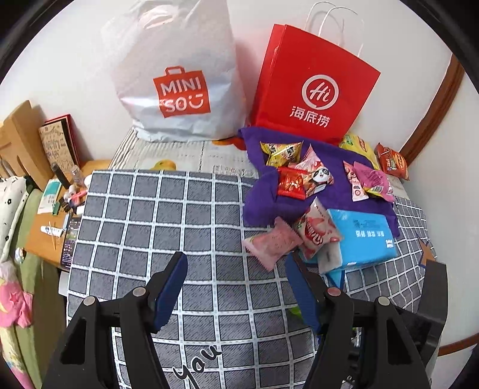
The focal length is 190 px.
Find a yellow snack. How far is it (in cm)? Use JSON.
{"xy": [281, 154], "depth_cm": 31.8}
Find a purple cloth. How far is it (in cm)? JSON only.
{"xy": [263, 206], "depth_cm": 25.4}
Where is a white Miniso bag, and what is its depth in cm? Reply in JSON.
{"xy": [175, 74], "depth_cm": 22.5}
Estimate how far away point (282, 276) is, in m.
0.234
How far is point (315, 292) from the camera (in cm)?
7.4
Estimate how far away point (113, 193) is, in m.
0.240
